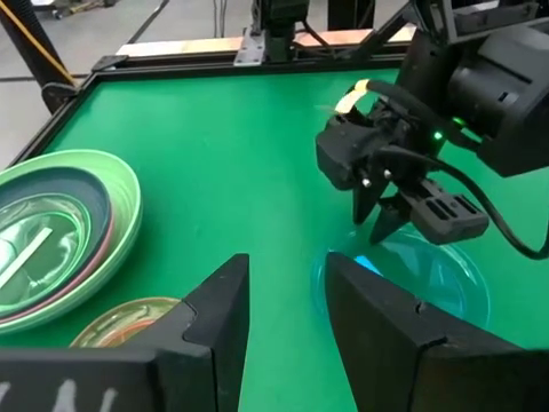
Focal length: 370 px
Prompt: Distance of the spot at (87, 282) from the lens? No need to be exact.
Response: 34 centimeters.

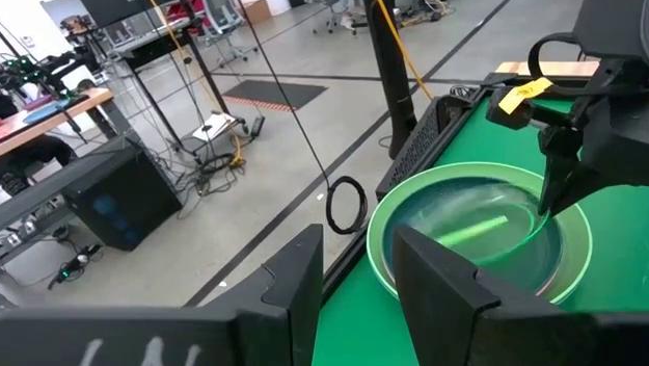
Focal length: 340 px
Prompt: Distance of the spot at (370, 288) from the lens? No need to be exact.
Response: 44 centimeters.

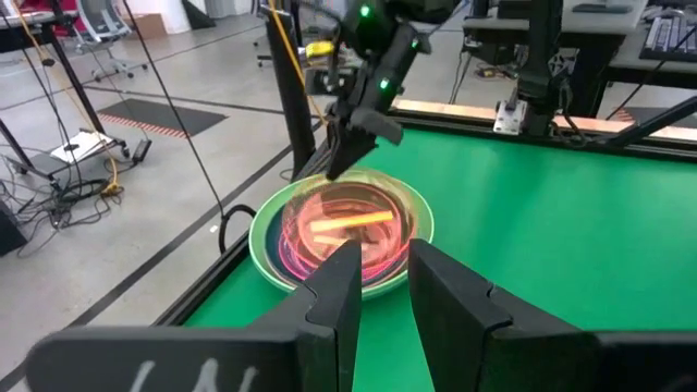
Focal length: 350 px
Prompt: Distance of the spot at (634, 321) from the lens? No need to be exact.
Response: 39 centimeters.

